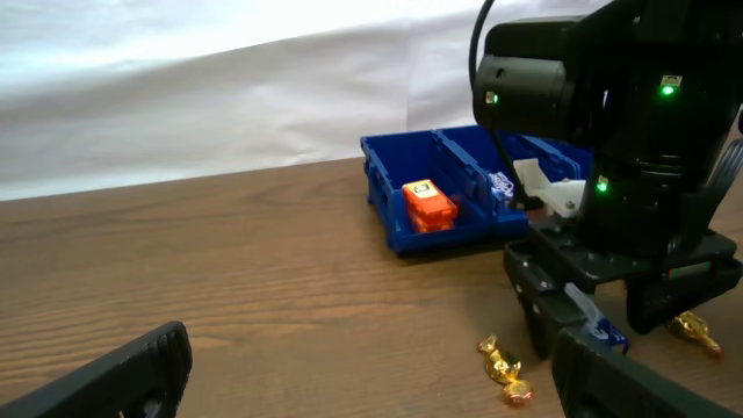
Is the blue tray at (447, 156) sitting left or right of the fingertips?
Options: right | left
right
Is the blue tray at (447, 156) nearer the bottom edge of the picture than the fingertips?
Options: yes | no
no
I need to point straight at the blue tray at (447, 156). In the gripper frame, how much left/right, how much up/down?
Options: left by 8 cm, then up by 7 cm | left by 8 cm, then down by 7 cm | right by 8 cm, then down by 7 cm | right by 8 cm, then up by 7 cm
right by 8 cm, then down by 7 cm
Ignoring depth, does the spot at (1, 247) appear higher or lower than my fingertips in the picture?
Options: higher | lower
higher
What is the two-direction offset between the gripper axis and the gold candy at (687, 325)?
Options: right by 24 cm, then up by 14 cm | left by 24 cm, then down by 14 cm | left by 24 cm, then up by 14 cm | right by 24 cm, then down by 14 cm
right by 24 cm, then down by 14 cm
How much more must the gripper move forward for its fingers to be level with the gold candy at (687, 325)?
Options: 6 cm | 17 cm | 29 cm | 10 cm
17 cm
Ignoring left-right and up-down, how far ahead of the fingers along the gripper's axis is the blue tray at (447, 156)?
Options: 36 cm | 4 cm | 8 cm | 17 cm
36 cm
